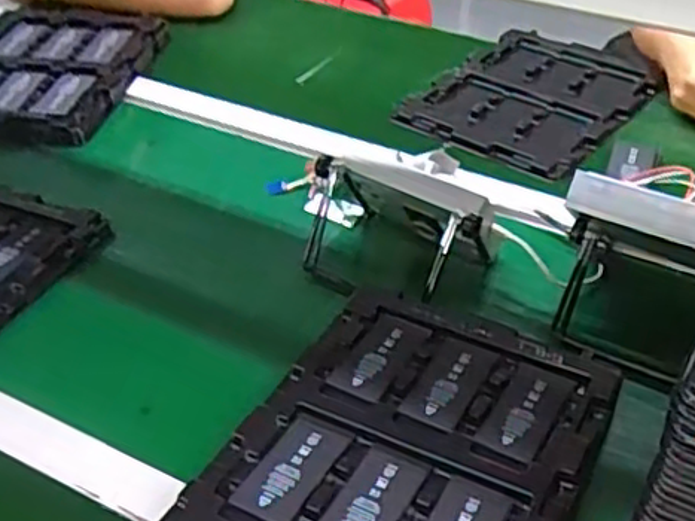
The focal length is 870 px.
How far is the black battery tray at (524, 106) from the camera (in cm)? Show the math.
Opposite edges: (393, 118), (656, 84)
Physical size ≈ 30.9 cm
Size in pixels = √((656 - 393)² + (118 - 84)²) = 265 px
Depth = focal length × physical size / size in pixels = 870 × 30.9 / 265 = 101.4 cm
